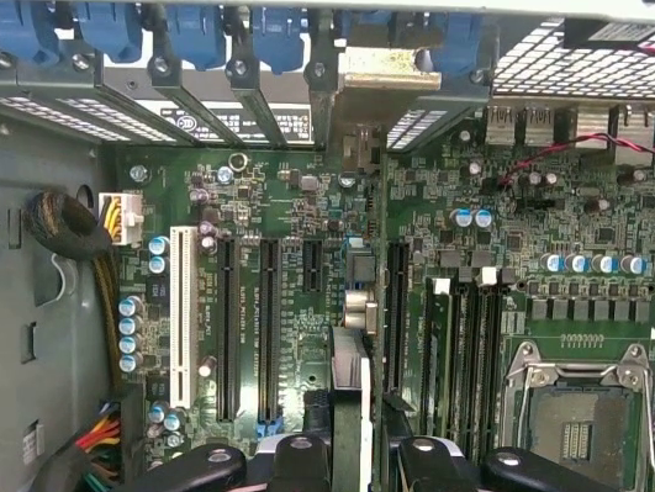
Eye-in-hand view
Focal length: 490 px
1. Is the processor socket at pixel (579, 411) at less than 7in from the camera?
no
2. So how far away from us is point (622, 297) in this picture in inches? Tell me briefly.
Around 9.4in.
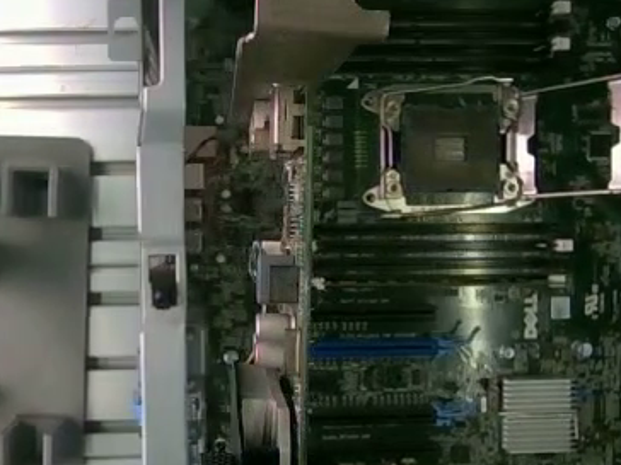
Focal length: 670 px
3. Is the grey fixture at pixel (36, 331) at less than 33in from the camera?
yes
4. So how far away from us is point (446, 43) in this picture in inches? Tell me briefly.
Around 16.0in.
